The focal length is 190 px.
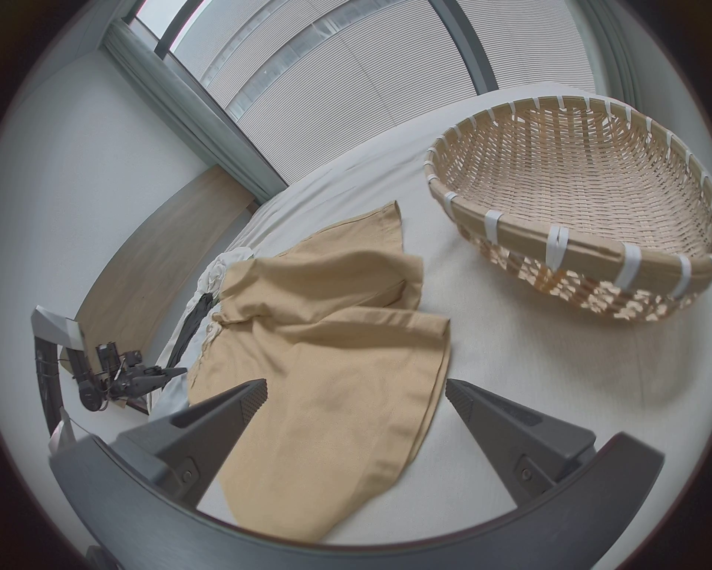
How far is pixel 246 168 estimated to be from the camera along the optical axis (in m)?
1.06

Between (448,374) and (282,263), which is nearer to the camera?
(448,374)

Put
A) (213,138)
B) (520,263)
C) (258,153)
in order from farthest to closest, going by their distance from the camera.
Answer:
(258,153) > (213,138) > (520,263)

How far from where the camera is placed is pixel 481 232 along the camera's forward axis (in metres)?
0.08

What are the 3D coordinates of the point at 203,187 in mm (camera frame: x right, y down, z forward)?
(-971, -622, 947)

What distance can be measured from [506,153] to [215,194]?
56.92 inches

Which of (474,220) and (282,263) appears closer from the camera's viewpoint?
(474,220)

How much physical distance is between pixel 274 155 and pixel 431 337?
4.770ft

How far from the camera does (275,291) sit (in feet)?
0.80

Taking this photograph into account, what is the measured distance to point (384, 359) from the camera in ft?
0.48

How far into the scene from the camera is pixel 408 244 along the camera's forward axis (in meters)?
0.21

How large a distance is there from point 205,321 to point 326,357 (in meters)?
0.43

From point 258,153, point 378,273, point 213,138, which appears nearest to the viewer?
point 378,273

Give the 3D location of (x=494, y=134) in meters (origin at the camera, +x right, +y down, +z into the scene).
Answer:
(0.168, -0.181, 0.162)

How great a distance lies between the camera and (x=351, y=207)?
35.7 centimetres

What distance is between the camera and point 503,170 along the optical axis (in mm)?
172

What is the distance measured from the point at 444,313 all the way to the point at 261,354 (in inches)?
9.29

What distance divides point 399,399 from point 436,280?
0.330ft

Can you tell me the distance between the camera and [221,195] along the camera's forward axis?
1050 mm

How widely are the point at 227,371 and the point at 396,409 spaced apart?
299mm

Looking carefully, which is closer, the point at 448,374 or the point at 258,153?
the point at 448,374

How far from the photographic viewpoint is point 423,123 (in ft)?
1.80

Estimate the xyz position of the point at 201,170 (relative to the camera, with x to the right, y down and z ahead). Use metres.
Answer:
(-1.086, -0.808, 1.010)
